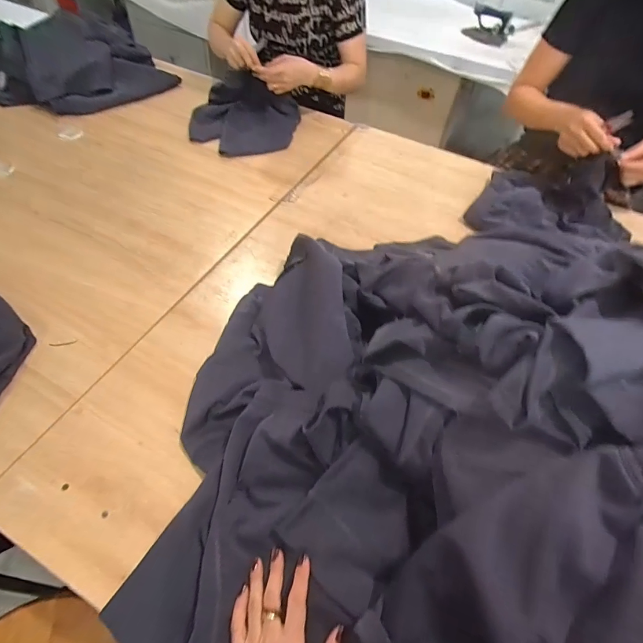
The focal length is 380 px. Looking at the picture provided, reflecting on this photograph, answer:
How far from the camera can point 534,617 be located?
0.301 m

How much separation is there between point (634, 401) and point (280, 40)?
46.19 inches

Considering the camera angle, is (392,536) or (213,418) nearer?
(392,536)

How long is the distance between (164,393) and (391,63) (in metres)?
1.876

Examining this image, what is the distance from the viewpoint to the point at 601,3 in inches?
32.56

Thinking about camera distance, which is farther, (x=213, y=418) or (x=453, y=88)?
(x=453, y=88)

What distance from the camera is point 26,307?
56.2 cm

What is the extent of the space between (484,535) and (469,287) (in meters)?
0.242

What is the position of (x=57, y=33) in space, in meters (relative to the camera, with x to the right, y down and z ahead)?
(-0.670, -0.726, 0.940)

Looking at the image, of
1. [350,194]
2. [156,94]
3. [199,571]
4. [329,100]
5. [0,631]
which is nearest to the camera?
[199,571]

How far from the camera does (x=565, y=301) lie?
38.8 centimetres

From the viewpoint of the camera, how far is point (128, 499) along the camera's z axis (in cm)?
46.1

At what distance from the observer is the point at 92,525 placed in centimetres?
44.1

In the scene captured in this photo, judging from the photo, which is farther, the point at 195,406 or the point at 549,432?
the point at 195,406

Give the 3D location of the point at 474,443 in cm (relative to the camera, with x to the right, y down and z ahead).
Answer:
(15.3, 12.4, 38.3)

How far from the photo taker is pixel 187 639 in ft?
1.212

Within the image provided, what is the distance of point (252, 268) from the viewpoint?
72.6 centimetres

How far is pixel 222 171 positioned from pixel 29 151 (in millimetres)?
434

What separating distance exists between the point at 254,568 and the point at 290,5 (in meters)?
1.261

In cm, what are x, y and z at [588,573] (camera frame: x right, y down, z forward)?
(21.1, 20.0, 30.1)

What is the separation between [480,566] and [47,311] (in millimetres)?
664

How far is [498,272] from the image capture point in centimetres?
41.5

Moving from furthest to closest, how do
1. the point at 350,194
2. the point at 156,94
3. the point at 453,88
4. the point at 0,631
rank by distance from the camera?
the point at 453,88 → the point at 156,94 → the point at 350,194 → the point at 0,631
